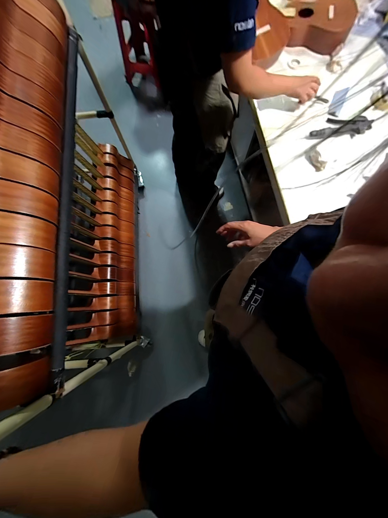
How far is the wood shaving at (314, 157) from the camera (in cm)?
68.0
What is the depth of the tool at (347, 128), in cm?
70.3
